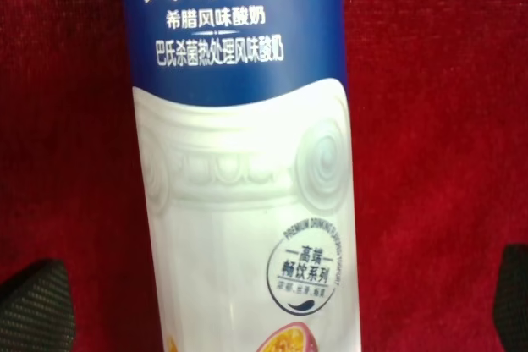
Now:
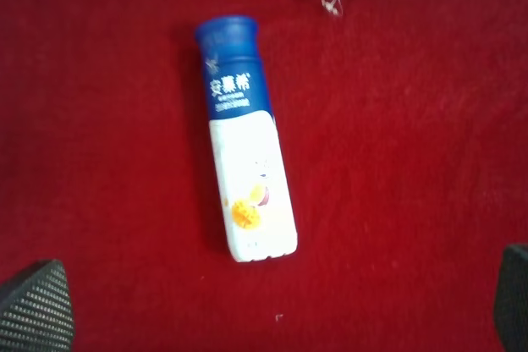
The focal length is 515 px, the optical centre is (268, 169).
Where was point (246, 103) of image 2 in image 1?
[273, 53]
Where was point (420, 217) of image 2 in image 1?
out of view
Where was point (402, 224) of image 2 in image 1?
out of view
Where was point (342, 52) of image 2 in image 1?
out of view
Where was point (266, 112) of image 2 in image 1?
[341, 88]
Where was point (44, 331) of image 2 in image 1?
on the gripper
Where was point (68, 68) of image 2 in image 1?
out of view
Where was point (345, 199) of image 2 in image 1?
[470, 276]
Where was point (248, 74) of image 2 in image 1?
out of view
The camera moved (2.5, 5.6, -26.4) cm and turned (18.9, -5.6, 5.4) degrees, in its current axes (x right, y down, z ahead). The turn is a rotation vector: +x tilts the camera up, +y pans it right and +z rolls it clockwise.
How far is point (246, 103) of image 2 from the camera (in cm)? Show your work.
Match in image 1: (273, 53)
Lens distortion: small
Without the rotation = (273, 53) rotated by (-18.9, 5.6, -5.4) degrees = (321, 222)
Parallax in y = 222 − 103 = 119 px
Pixels from centre = 222 − 169 = 53 px
Depth = (focal length × move down − pixels from centre × move ahead) / parallax = (515 × 5.6 − 53 × (-26.4)) / 119 = (2884 − (-1399.2)) / 119 = 4283.2 / 119 = 36.0 cm
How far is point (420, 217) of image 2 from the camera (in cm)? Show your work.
Match in image 1: out of view, so can't triangulate
Depth ≈ 40.9 cm
